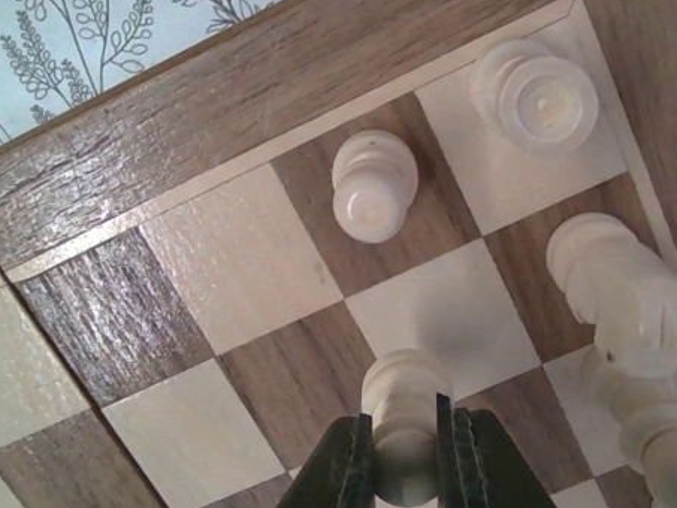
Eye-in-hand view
Relative to the camera, point (393, 157) sits at a depth of 109 mm.
The range from the camera to point (115, 12) is 139 mm.
Seen from the camera, of point (568, 257) and point (165, 483) the further one is point (165, 483).
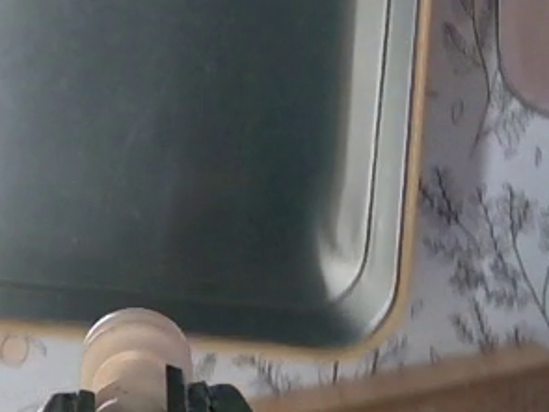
Relative to the camera, point (393, 405) sits at a depth of 234 mm.
The range from the camera to point (32, 327) is 210 mm.
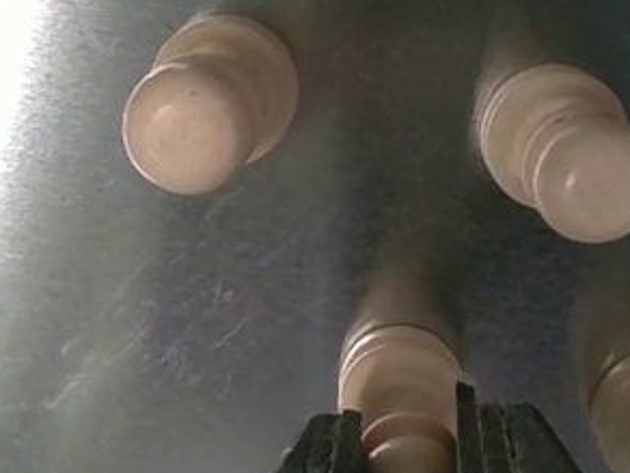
Relative to the camera, point (313, 42) sits at a depth of 101 mm.
The range from the camera to point (113, 273) is 112 mm.
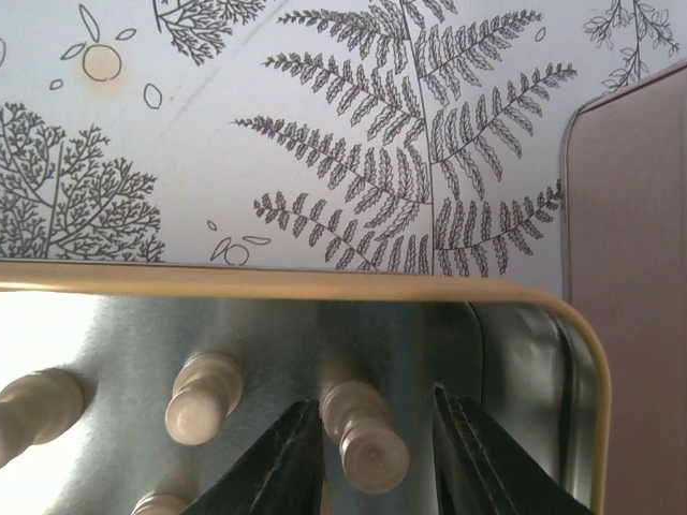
Relative to the camera, point (307, 212) sits at a depth of 126 mm.
The range from the camera to point (382, 166) is 129 mm.
